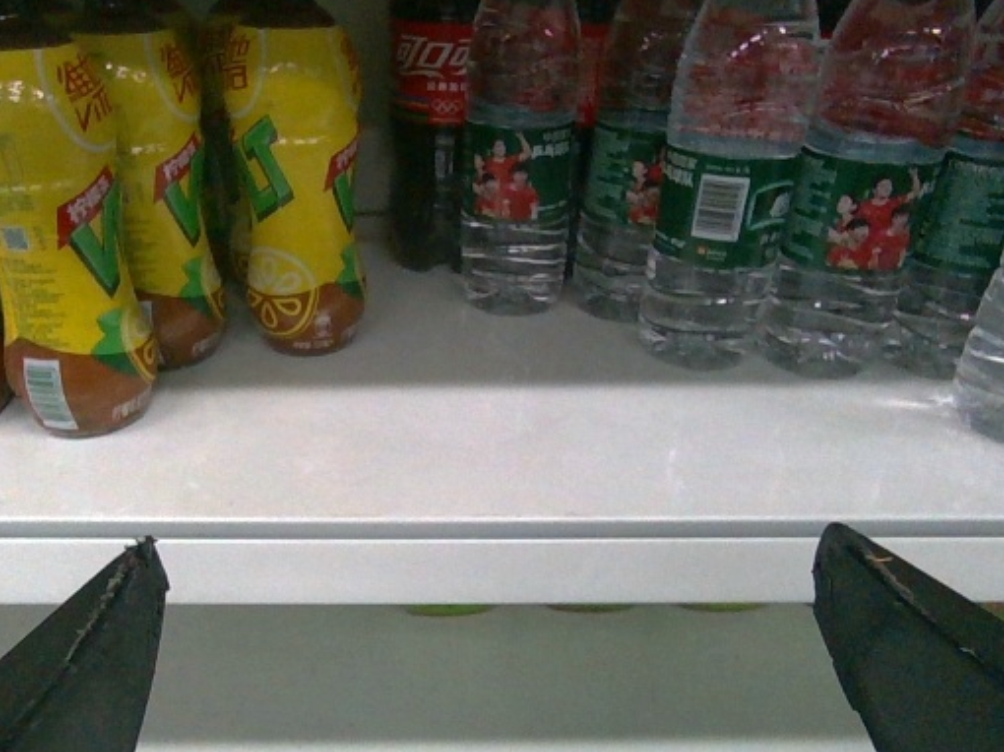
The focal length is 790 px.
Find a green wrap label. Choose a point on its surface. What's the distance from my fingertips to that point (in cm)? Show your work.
Where the fingertips would meet: at (486, 579), depth ≈ 10.0 cm
Green wrap label: at (725, 203), depth ≈ 38.3 cm
Ahead = object depth − fingertip depth = 38.3 − 10.0 = 28.3 cm
Right of the fingertips ≈ 14.1 cm
Down from the fingertips ≈ -11.9 cm
Distance = √(ahead² + right² + down²) = √(28.3² + 14.1² + (-11.9)²) = 33.8 cm
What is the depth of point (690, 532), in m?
0.328
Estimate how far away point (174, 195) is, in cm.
38.5
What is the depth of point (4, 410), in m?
0.390
